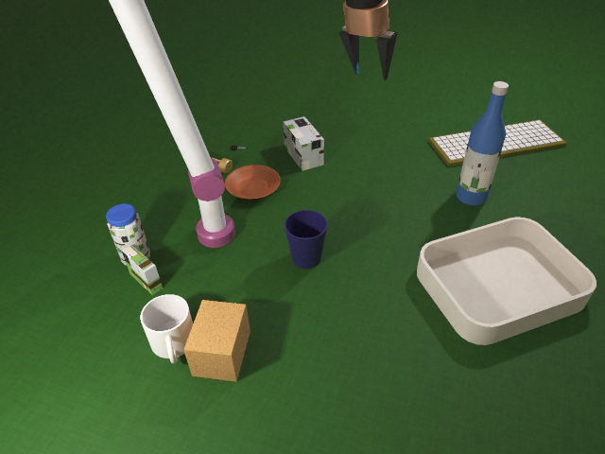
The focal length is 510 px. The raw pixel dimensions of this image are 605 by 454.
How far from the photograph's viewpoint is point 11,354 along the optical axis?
0.954 metres

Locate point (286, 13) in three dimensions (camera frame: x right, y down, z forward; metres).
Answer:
(-0.068, -0.929, 2.203)

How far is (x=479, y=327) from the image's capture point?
0.917m

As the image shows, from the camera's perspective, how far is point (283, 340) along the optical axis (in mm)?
966

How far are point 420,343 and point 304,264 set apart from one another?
29.0 centimetres

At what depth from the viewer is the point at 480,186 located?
3.947 ft

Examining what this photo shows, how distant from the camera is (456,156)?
1366 mm

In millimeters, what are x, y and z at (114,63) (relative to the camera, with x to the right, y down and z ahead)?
(-694, -603, 1869)

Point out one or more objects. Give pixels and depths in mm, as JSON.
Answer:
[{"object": "cup", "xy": [306, 228], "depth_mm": 1109}, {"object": "bin", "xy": [503, 279], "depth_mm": 1062}, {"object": "keyboard", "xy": [513, 145], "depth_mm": 1400}, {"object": "mug", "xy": [166, 319], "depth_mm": 989}]

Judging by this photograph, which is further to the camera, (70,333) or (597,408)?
(70,333)

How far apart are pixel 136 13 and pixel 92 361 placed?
2.023 feet

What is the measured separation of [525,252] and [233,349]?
68.0 centimetres

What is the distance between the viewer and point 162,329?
3.228 ft

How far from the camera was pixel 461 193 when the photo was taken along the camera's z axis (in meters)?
1.242

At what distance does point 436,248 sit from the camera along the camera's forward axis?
1084mm

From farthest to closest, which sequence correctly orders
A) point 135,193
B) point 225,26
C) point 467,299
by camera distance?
point 225,26, point 135,193, point 467,299

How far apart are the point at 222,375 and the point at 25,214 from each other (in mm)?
716

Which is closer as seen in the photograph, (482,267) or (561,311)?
(561,311)
